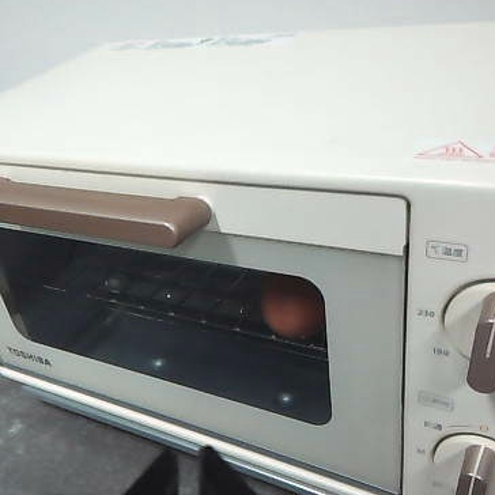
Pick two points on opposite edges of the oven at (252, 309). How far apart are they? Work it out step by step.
True size ≈ 27.5 cm
Opposite edges: (252, 38), (252, 475)
Size in pixels = 475 - 38 = 437 px
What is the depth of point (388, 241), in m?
0.222
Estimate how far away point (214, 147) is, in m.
0.261
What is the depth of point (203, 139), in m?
0.271
